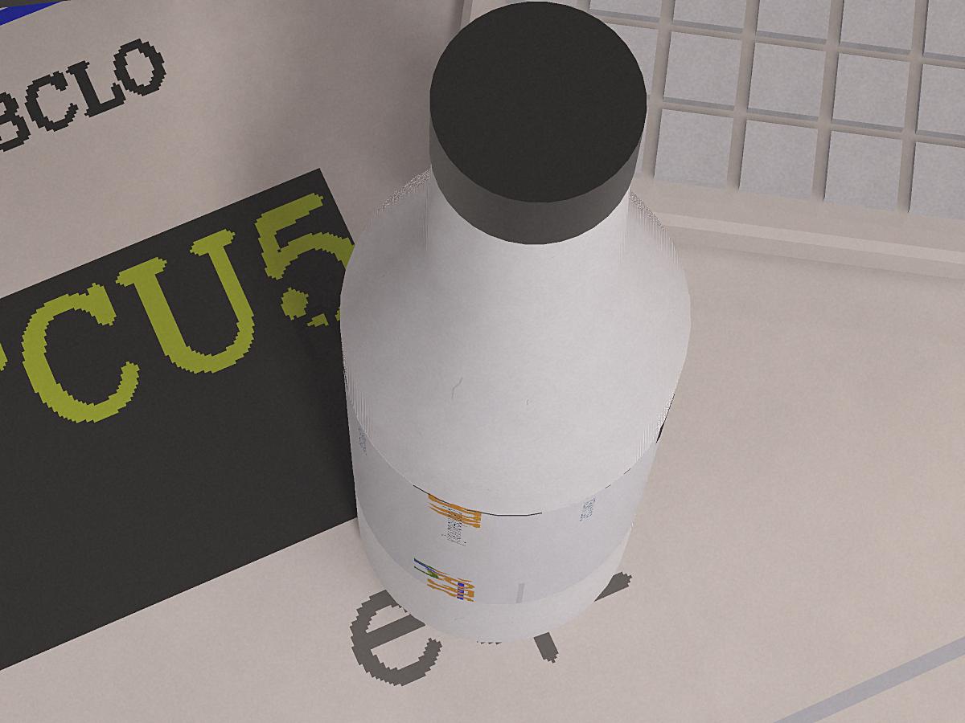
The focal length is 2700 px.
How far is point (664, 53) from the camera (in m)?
0.611
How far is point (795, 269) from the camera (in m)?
0.611
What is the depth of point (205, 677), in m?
0.581
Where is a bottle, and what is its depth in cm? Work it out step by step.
Location: (513, 333)
Opposite edges: (346, 268), (679, 374)
Apparent span = √((679 − 346)² + (374 − 268)²) = 349 px
Actual span ≈ 5.9 cm
Distance = focal length × actual span / apparent span = 2700 × 5.9 / 349 = 45.6 cm
